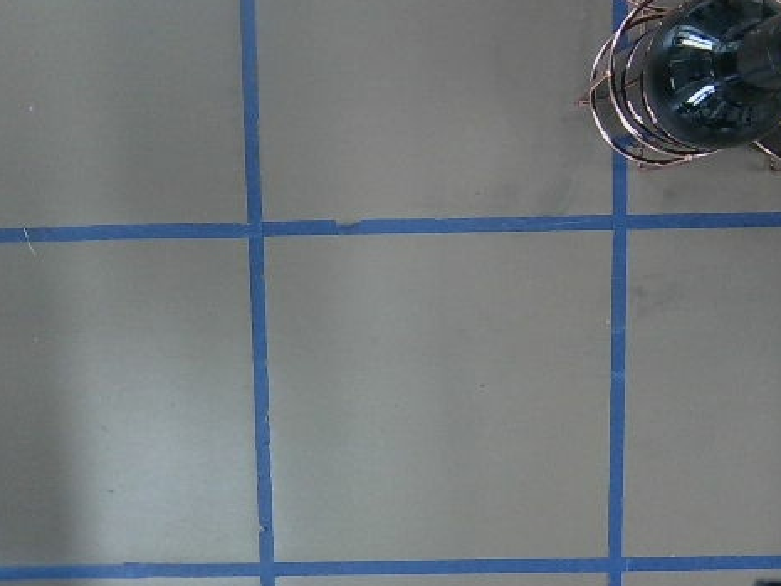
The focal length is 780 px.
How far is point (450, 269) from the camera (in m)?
0.527
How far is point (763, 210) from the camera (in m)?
0.521
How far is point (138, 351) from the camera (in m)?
0.535
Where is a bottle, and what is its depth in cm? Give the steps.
Location: (704, 81)
Opposite edges: (684, 5), (770, 129)
Apparent span = sqrt((770 - 684)^2 + (129 - 5)^2) = 151 px
Actual span ≈ 6.8 cm
Distance = focal length * actual span / apparent span = 780 * 6.8 / 151 = 35.1 cm
